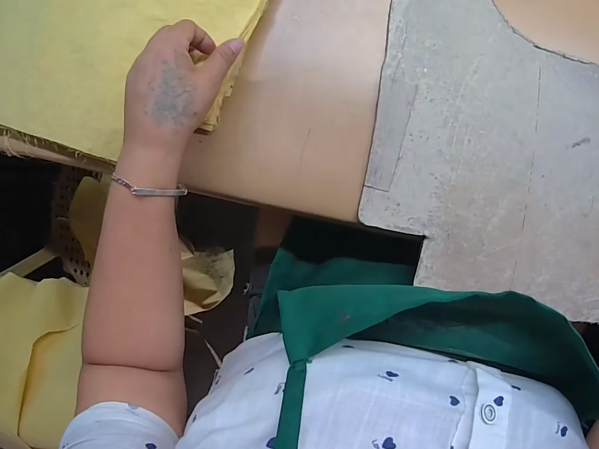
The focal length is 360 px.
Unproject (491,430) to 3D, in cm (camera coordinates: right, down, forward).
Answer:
(10.2, 11.1, 15.0)

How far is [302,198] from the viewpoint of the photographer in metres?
0.304

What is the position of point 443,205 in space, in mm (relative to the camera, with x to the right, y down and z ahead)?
(122, -16, 290)

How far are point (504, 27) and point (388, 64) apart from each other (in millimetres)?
126

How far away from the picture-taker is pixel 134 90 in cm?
22.4

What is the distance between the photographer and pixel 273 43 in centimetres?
29.7

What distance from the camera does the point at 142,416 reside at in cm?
19.1

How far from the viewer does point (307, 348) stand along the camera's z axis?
188 mm

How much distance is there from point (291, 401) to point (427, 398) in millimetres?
72

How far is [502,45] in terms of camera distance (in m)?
0.265

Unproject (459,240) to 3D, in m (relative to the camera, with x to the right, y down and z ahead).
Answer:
(0.138, 0.014, 0.290)

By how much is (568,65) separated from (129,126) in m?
0.393

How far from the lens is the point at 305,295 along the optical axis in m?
0.225

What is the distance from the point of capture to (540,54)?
26.0 centimetres

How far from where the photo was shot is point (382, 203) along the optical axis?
296 mm

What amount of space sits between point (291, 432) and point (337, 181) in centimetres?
20.6

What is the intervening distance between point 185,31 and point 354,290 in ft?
0.713

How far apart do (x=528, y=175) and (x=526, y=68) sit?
0.339ft
